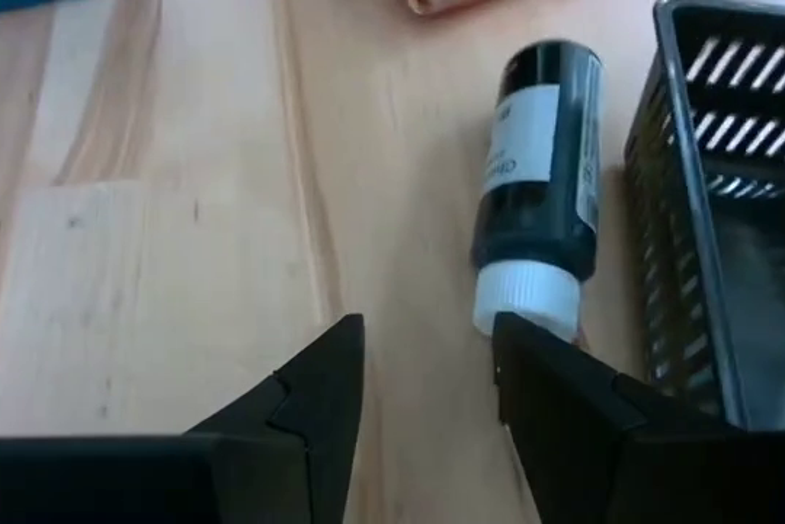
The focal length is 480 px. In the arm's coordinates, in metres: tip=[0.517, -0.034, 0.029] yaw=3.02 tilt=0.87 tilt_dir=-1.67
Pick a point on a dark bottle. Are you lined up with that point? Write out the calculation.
Dark bottle: at (541, 162)
Spot straight below the gripper: (434, 379)
Gap right in the picture ~ 0.029 m
Gap up in the picture ~ 0.052 m
Picture right, in the arm's axes = (cos(yaw), sin(yaw)) = (cos(3.02), sin(3.02)) = (-0.993, 0.121)
Picture up, in the arm's axes = (-sin(yaw), cos(yaw)) = (-0.121, -0.993)
Move = gap right * picture right + gap up * picture up = 0.029 * (-0.993, 0.121) + 0.052 * (-0.121, -0.993) = (-0.035, -0.048) m
Target = tip + move = (0.517, -0.034) + (-0.035, -0.048) = (0.482, -0.082) m
Length of the move = sqrt((-0.035)**2 + (-0.048)**2) = 0.059 m
Lined up (within 0.02 m)? 0.059 >= 0.02, so no
